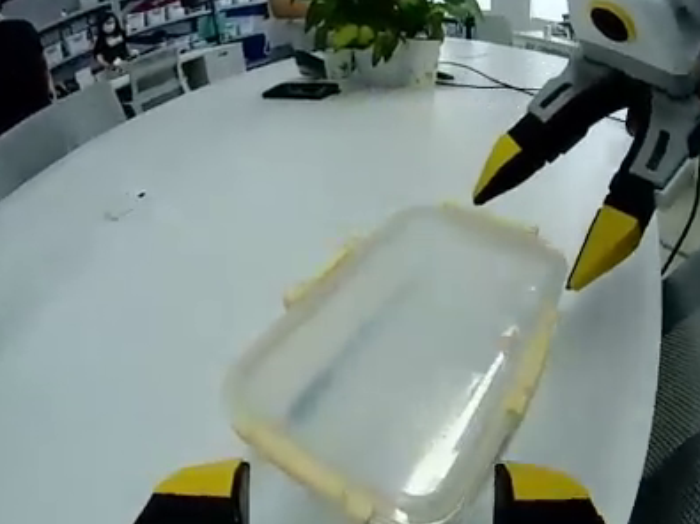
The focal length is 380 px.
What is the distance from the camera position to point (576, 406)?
0.606ft

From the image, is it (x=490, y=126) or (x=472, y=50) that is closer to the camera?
(x=490, y=126)

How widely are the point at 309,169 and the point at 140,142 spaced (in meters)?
0.47

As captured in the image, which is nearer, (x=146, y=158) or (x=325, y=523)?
(x=325, y=523)

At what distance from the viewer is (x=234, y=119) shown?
671mm

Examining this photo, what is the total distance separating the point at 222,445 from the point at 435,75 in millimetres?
789

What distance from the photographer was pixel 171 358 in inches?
9.40

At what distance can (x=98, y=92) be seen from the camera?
825mm

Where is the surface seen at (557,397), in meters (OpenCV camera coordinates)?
(0.125, 0.081, 0.192)

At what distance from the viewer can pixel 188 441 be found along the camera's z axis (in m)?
0.19

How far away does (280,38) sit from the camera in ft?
4.77

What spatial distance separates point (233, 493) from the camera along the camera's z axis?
0.267ft

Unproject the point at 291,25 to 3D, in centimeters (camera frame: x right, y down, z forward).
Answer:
(-25.7, -99.2, 133.3)

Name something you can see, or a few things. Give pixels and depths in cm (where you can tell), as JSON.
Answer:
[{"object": "potted plant", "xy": [371, 6], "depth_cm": 63.9}, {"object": "clear plastic food container", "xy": [397, 360]}, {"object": "dark phone", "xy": [291, 91], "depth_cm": 76.6}, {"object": "white table", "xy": [78, 315], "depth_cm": 28.2}]

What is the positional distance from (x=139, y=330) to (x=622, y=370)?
1.184 ft

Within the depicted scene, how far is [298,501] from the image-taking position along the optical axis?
161 millimetres

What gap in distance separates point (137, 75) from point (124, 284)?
3136 mm

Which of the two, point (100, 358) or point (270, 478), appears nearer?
point (270, 478)
